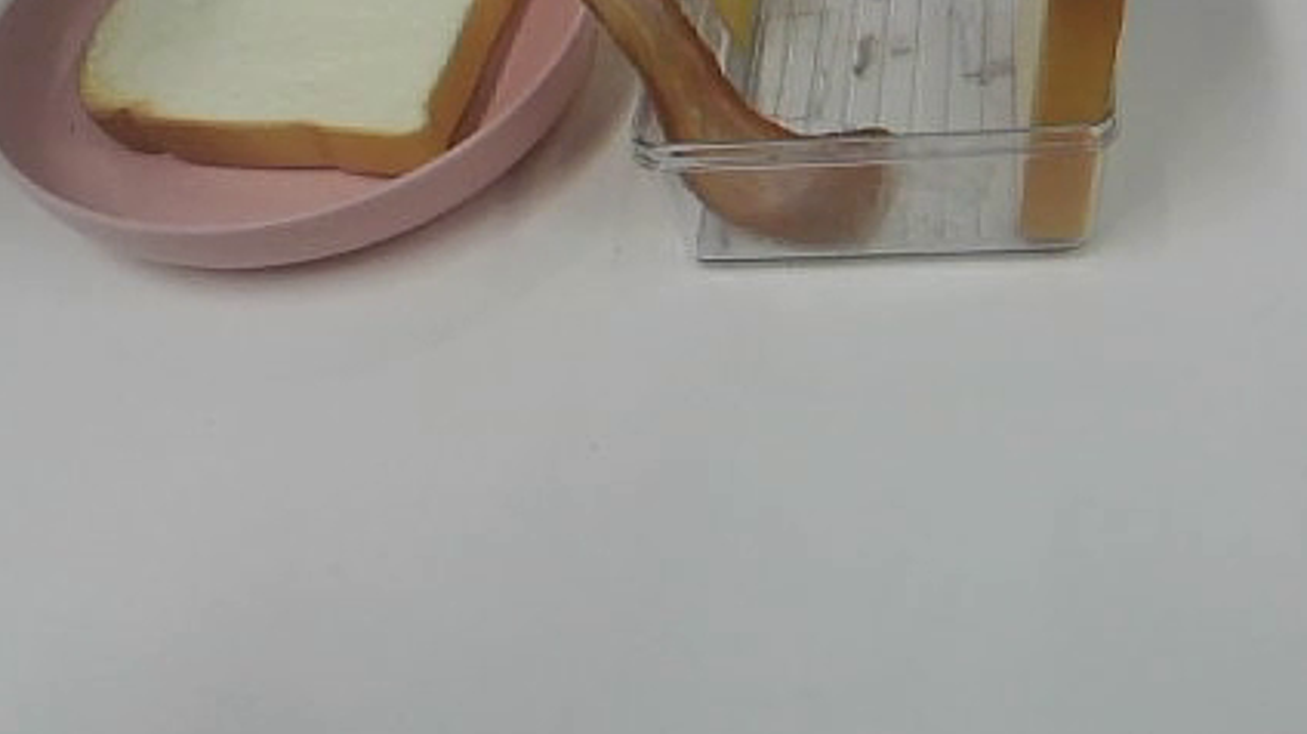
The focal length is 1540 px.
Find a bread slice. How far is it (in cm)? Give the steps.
Location: (297, 47)
Edge pixels: (83, 58), (490, 46)
Span in pixels = √((490 − 83)² + (58 − 46)²) = 407 px
Physical span ≈ 13.3 cm
Distance from the camera = focal length × physical span ÷ span in pixels = 1540 × 13.3 ÷ 407 = 50.3 cm
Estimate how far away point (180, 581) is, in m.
0.411
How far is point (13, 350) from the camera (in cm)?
46.8
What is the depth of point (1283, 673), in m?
0.361
